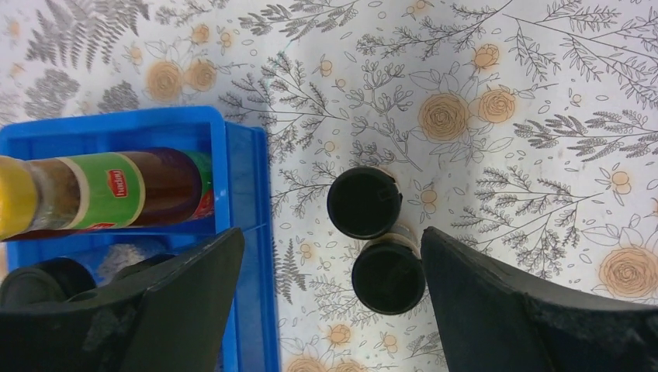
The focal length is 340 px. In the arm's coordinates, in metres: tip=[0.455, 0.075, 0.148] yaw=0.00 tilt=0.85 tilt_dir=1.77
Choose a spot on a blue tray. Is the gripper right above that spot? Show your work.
Blue tray: pixel (184, 128)
Where the gripper would land: (346, 219)
Gap right in the image ≈ -0.121 m
Gap up in the image ≈ 0.058 m
Image right, in the arm's axes = (cos(yaw), sin(yaw)) = (cos(0.00), sin(0.00)) = (1.000, 0.000)
Image up, in the arm's axes = (-sin(yaw), cos(yaw)) = (0.000, 1.000)
Move = gap right × image right + gap up × image up = -0.121 × (1.000, 0.000) + 0.058 × (0.000, 1.000) = (-0.121, 0.058) m
New position = tip + move = (0.455, 0.075) + (-0.121, 0.058) = (0.334, 0.133) m
Distance to move = √((-0.121)² + 0.058²) = 0.134 m
Lined up (within 0.02 m)? 0.134 ≥ 0.02, so no
